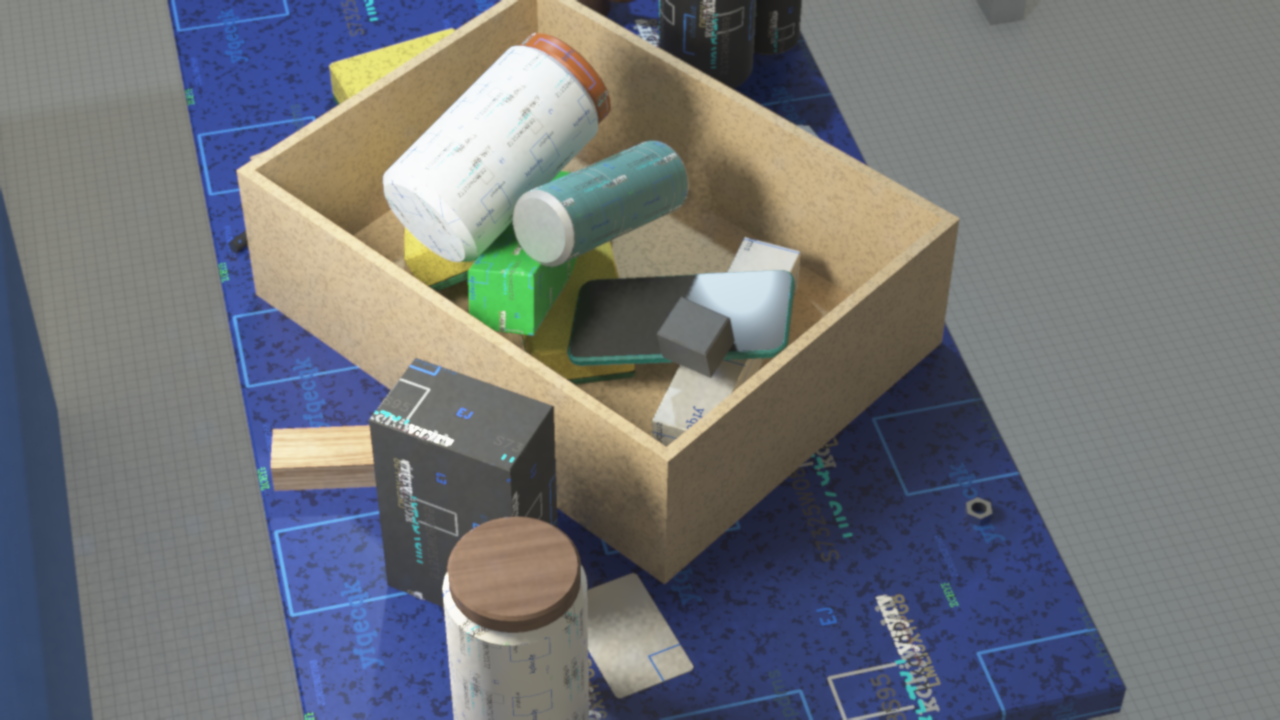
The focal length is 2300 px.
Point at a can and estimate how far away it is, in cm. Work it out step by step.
Location: (600, 203)
Endpoints: (586, 167), (616, 237)
Apparent size = √((616 - 586)² + (237 - 167)²) = 76 px
True size ≈ 5.1 cm
Depth = focal length · true size / apparent size = 2300 · 5.1 / 76 = 154.3 cm
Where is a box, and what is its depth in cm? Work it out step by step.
Location: (455, 468)
Endpoints: (376, 484), (555, 479)
Apparent size = √((555 - 376)² + (484 - 479)²) = 179 px
True size ≈ 11.0 cm
Depth = focal length · true size / apparent size = 2300 · 11.0 / 179 = 141.3 cm
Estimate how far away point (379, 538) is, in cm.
152.6
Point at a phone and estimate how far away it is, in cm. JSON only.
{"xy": [647, 303], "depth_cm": 160.1}
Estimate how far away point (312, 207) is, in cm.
167.2
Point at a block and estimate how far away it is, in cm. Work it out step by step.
Location: (322, 458)
Endpoints: (321, 428), (323, 488)
Apparent size = √((323 - 321)² + (488 - 428)²) = 60 px
True size ≈ 4.1 cm
Depth = focal length · true size / apparent size = 2300 · 4.1 / 60 = 157.2 cm
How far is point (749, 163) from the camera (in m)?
1.685
